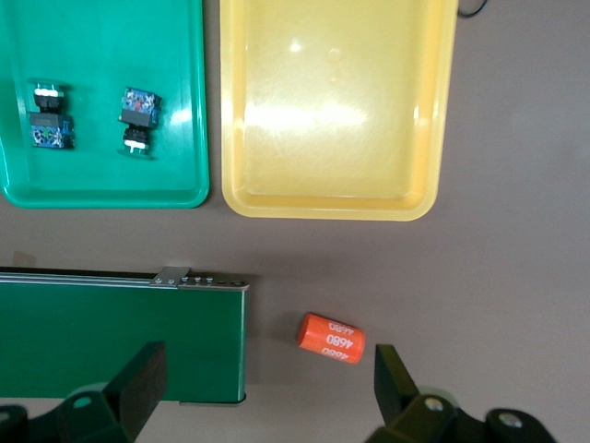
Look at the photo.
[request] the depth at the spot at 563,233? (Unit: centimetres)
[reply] 48.5 cm
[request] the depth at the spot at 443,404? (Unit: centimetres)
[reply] 10.3 cm
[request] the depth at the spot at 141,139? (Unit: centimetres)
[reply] 42.1 cm
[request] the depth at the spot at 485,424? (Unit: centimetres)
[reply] 9.9 cm
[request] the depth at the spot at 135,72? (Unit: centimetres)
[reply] 43.0 cm
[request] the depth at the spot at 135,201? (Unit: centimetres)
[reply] 44.0 cm
